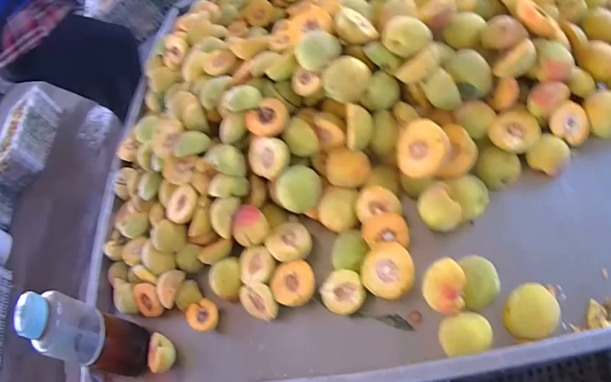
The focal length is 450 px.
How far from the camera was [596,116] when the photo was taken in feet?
1.653

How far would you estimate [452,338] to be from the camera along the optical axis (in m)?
0.461

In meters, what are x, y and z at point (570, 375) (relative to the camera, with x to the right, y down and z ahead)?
(0.490, 0.351, 0.681)

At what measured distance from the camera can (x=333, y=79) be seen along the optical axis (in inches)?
23.71

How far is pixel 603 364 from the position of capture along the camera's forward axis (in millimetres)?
658

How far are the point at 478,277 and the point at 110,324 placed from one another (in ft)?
2.052

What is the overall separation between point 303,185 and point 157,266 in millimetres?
298

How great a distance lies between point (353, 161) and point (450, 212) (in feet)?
0.525

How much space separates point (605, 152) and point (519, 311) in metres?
0.264

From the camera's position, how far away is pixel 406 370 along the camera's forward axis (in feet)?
1.458

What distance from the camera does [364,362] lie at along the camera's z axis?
0.525 meters

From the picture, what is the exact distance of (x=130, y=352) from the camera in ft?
2.319

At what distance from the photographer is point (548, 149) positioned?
1.694 feet

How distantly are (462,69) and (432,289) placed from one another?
297 mm

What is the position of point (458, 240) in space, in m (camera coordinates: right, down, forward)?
(0.198, 0.064, 0.551)

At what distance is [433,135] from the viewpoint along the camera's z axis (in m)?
0.532

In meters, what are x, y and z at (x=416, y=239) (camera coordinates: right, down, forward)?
(0.155, 0.068, 0.603)
